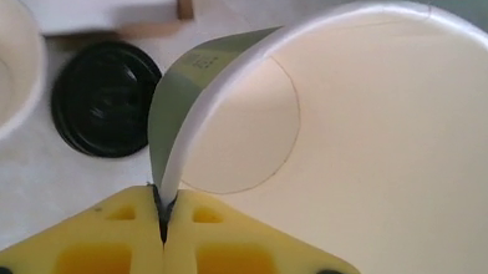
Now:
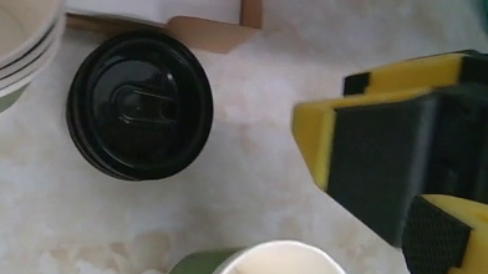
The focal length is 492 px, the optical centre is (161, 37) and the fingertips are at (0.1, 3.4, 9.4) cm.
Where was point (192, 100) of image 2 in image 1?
[148, 86]
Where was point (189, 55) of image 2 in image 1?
[141, 52]
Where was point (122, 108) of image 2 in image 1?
[95, 106]
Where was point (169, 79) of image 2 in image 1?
[128, 73]
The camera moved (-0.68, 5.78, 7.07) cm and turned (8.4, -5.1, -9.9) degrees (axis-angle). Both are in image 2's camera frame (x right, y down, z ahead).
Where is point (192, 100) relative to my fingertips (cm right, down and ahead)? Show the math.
In image 1: (148, 86)
Lens distortion: small
Without the rotation = (148, 86) rotated by (-8.4, 5.1, 9.9) degrees = (177, 161)
Disparity in y = 161 - 100 = 61 px
Pixels from centre = 161 - 37 = 124 px
Depth = (focal length * move down - pixels from centre * move ahead) / disparity = (492 * 5.78 - 124 * 7.07) / 61 = (2843.76 - 876.68) / 61 = 1967.08 / 61 = 32.2 cm
Right of the camera = (x - centre x) * depth / focal length = (192 - 161) * 32.2 / 492 = 2.0 cm
Down from the camera = (y - centre y) * depth / focal length = (100 - 37) * 32.2 / 492 = 4.1 cm
Offset = (right, down, depth) - fingertips = (2.0, 4.1, 32.2) - (0.1, 3.4, 9.4) = (1.9, 0.7, 22.8) cm
Would the fingertips close on that exact spot? no
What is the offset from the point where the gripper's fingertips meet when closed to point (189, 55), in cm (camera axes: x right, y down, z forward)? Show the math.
In image 1: (141, 52)
Lens distortion: small
Without the rotation = (141, 52) rotated by (-8.4, 5.1, 9.9) degrees = (176, 125)
Disparity in y = 125 - 55 = 70 px
Pixels from centre = 125 - 37 = 88 px
Depth = (focal length * move down - pixels from centre * move ahead) / disparity = (492 * 5.78 - 88 * 7.07) / 70 = (2843.76 - 622.16) / 70 = 2221.6 / 70 = 31.7 cm
Right of the camera = (x - centre x) * depth / focal length = (189 - 161) * 31.7 / 492 = 1.8 cm
Down from the camera = (y - centre y) * depth / focal length = (55 - 37) * 31.7 / 492 = 1.2 cm
Offset = (right, down, depth) - fingertips = (1.8, 1.2, 31.7) - (0.1, 3.4, 9.4) = (1.7, -2.2, 22.3) cm
Would the fingertips close on that exact spot? no
